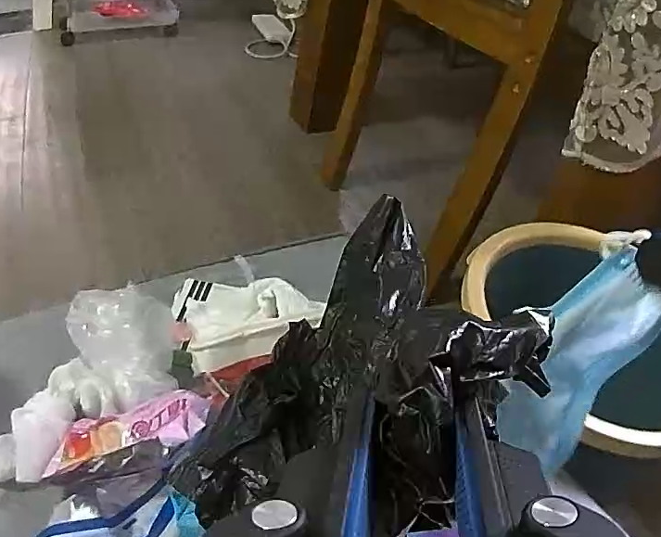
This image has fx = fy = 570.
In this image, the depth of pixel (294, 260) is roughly 19 inches.
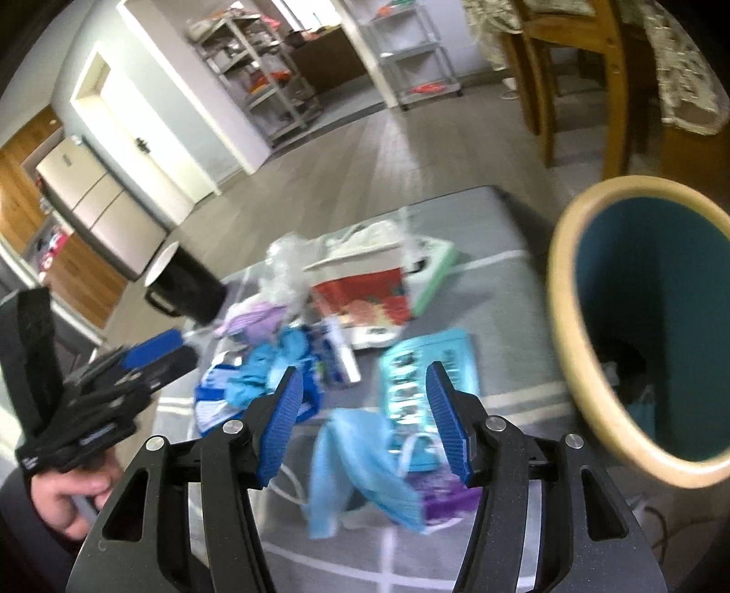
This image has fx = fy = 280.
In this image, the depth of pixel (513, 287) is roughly 8 inches.
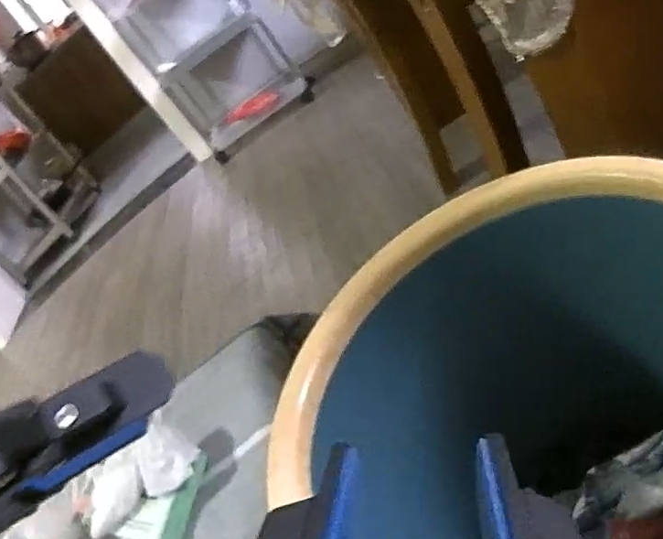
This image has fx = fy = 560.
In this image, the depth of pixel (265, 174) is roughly 53 inches.
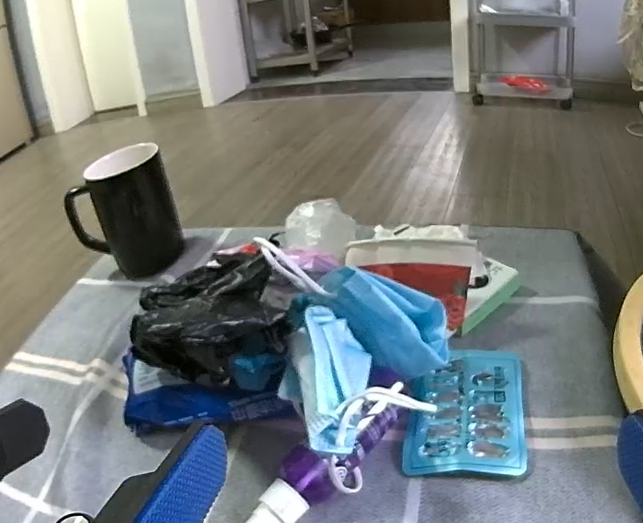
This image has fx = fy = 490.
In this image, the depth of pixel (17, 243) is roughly 52 inches.
